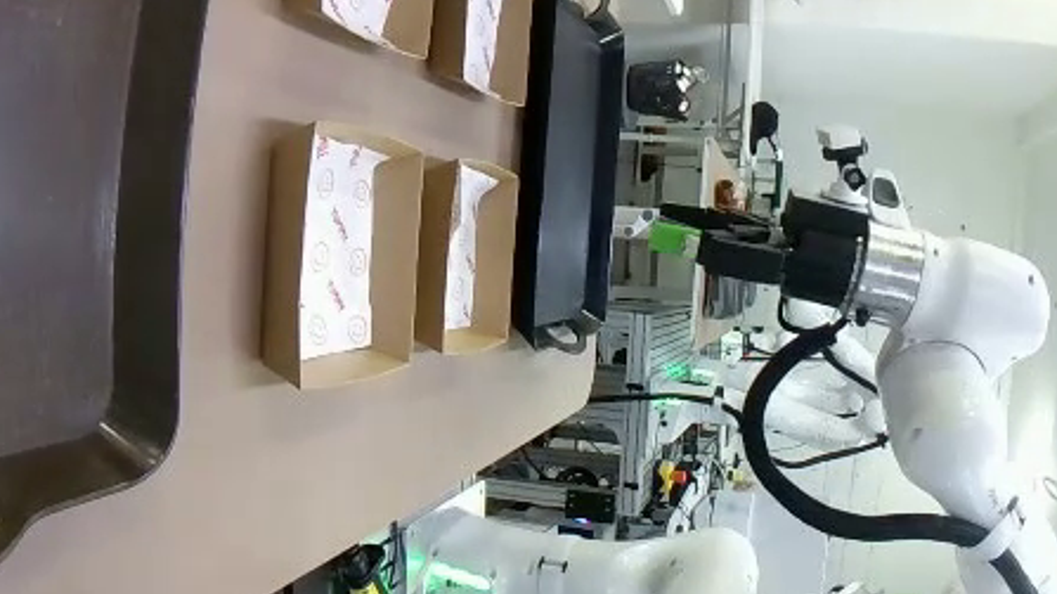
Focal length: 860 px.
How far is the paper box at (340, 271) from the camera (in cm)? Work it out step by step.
Actual span ≈ 15.7 cm
Endpoints: (333, 383), (350, 126)
Span in pixels = √((350 − 333)² + (383 − 126)²) = 258 px
Distance from the camera = focal length × actual span / span in pixels = 860 × 15.7 / 258 = 52.3 cm
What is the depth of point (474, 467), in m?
0.760
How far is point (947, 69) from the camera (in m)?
4.512
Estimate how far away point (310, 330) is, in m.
0.486
